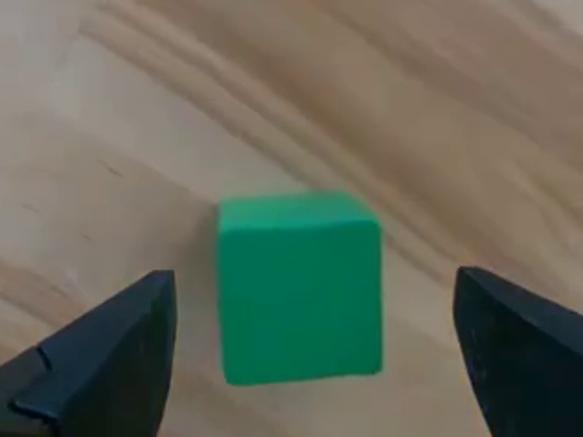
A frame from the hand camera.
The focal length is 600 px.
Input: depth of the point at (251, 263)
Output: 0.109 metres.
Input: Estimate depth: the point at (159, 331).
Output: 0.092 metres.
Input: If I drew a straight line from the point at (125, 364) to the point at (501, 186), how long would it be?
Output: 0.102 metres.
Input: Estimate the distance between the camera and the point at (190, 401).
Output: 0.150 metres.
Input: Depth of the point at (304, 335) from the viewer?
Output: 0.113 metres.
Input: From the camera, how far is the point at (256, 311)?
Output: 0.111 metres.
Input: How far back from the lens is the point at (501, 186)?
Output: 0.145 metres.
